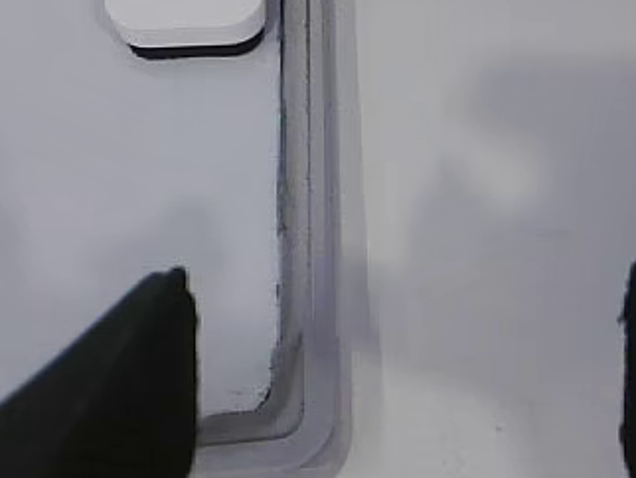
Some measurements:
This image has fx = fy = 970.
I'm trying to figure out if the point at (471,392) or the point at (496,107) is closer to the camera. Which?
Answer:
point at (471,392)
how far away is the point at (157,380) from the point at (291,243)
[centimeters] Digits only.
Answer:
23.1
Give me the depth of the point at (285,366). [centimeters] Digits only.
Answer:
31.0
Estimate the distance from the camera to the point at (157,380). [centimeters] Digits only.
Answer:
10.7
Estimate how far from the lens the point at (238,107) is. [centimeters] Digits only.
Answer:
37.1
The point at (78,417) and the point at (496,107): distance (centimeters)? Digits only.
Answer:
30.2
